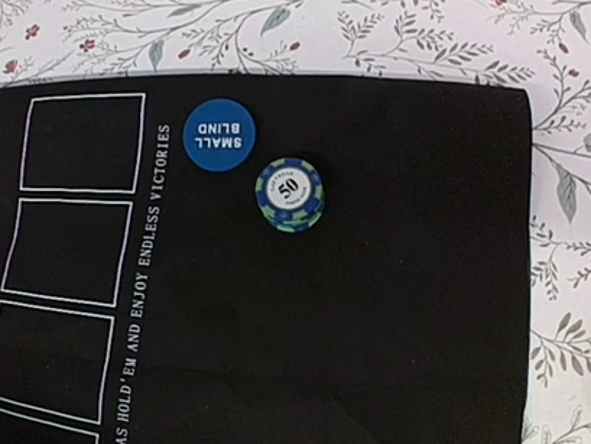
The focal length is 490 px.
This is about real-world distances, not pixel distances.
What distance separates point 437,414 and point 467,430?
0.021m

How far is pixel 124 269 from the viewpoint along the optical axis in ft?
0.991

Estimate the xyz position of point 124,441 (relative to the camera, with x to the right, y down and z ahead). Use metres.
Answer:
(-0.103, 0.135, 0.268)

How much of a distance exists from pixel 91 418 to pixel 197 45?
0.278 metres

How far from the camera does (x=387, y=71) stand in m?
0.333

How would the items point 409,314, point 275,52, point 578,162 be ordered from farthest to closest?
1. point 275,52
2. point 578,162
3. point 409,314

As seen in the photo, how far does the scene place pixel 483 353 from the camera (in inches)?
10.53

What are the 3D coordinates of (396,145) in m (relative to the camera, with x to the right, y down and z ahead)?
(0.065, -0.049, 0.307)

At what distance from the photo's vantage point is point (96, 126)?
32.8cm

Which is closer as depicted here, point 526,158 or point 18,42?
point 526,158

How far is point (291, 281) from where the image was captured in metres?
0.291

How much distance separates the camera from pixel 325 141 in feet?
1.028

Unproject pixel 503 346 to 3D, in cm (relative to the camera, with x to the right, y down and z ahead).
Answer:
(12.4, 7.1, 26.7)

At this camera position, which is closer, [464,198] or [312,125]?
[464,198]

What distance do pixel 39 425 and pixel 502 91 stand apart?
0.374m

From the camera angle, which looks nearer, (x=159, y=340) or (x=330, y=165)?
(x=159, y=340)

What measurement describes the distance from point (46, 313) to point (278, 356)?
0.523 ft

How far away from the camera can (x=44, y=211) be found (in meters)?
0.320

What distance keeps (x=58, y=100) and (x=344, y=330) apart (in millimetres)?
262

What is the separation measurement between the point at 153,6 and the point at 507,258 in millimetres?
332

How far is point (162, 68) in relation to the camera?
1.158ft

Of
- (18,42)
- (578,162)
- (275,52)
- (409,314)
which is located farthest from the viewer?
(18,42)

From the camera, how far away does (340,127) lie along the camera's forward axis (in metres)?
0.314
